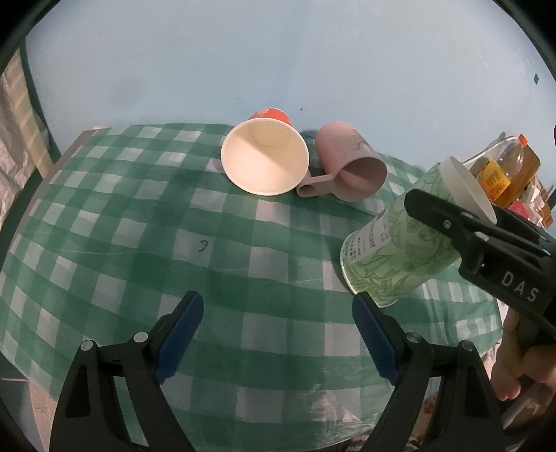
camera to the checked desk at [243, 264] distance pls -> around 7.2 in
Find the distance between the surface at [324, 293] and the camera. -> around 7.3 in
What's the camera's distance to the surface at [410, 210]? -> around 4.6 in
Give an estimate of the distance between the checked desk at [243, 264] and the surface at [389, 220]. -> around 5.0 in
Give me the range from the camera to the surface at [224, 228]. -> around 7.9 in
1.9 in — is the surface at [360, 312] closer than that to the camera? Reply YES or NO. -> NO
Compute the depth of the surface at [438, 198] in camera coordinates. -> around 3.7 in
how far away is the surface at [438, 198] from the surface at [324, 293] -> around 5.0 in
